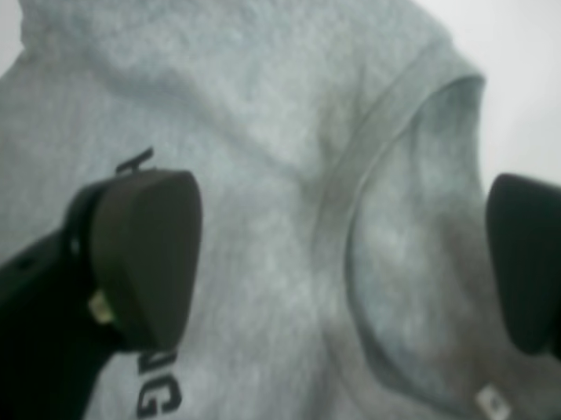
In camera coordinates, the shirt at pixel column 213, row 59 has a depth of 10.3 inches.
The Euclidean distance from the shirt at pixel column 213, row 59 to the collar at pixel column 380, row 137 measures 4.6 inches.
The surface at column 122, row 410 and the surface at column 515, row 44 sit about 11.1 inches from each other.
